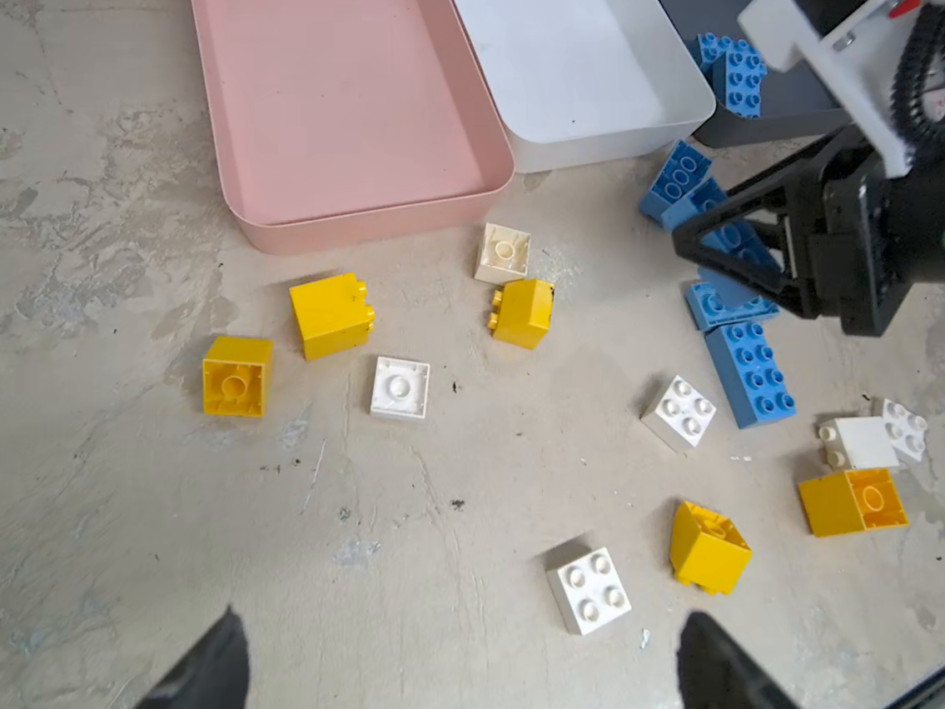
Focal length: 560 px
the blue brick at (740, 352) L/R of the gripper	right
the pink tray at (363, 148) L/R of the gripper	left
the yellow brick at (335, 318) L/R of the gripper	left
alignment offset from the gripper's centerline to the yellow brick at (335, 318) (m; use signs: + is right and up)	[-0.069, -0.056]
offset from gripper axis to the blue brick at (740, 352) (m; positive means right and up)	[0.189, -0.100]
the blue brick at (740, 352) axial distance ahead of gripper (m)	0.260
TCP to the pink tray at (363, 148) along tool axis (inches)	13.9
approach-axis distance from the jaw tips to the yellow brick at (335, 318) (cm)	22.3
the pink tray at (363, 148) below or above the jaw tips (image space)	above
